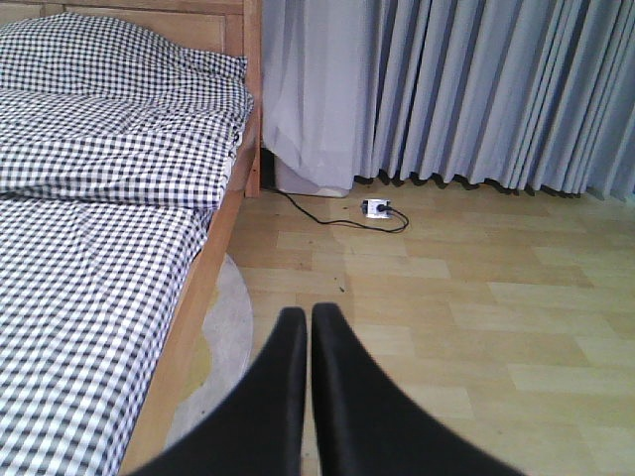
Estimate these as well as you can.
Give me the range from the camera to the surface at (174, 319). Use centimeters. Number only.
88.1
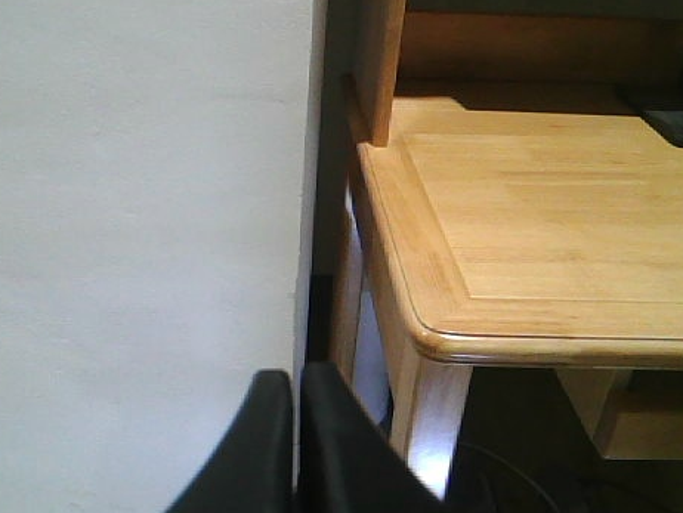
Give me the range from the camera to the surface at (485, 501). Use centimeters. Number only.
115.2
